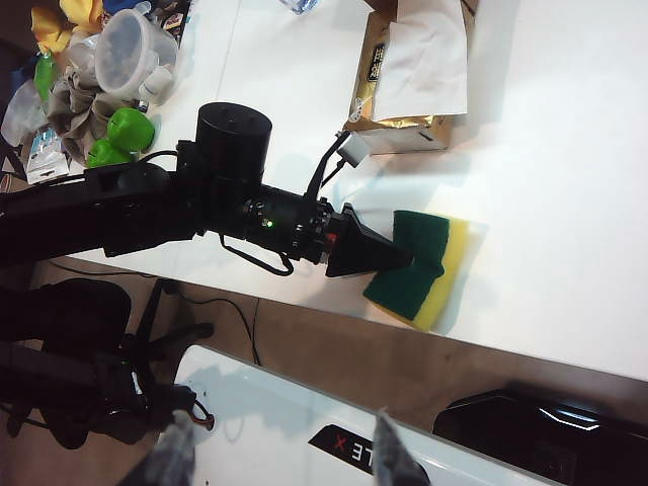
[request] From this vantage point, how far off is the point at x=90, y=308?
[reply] approx. 168 cm
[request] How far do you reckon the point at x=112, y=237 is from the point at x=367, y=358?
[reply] approx. 109 cm
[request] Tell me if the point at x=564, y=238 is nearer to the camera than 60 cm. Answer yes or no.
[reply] yes
